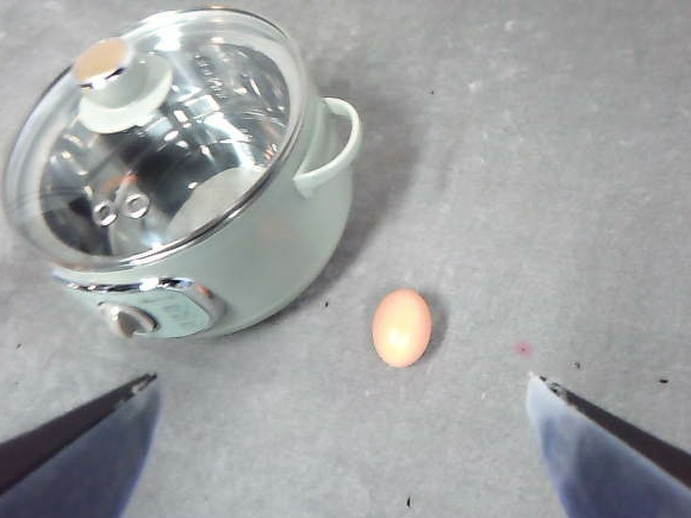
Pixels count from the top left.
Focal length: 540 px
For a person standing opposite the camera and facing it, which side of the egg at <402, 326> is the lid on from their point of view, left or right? Right
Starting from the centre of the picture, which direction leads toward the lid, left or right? Left
